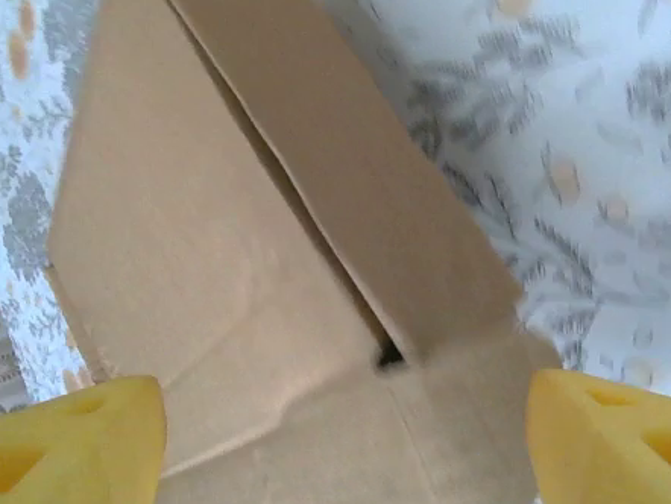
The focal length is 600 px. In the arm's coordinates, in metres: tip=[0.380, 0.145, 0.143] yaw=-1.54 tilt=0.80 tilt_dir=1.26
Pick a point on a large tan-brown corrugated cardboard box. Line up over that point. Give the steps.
Large tan-brown corrugated cardboard box: pixel (254, 228)
Going straight down, the gripper lands at: (627, 227)
Error right in the image ≈ -0.077 m
Error up in the image ≈ 0.004 m
Image right, in the arm's axes = (cos(yaw), sin(yaw)) = (cos(-1.54), sin(-1.54)) = (0.031, -1.000)
Image up, in the arm's axes = (-sin(yaw), cos(yaw)) = (1.000, 0.031)
Move = error right * image right + error up * image up = -0.077 * (0.031, -1.000) + 0.004 * (1.000, 0.031) = (0.002, 0.077) m
Goal = tip + move = (0.380, 0.145) + (0.002, 0.077) = (0.382, 0.222) m
Length of the move = sqrt(0.002^2 + 0.077^2) = 0.077 m
Lined up before the move (within 0.02 m)? 0.077 >= 0.02, so no
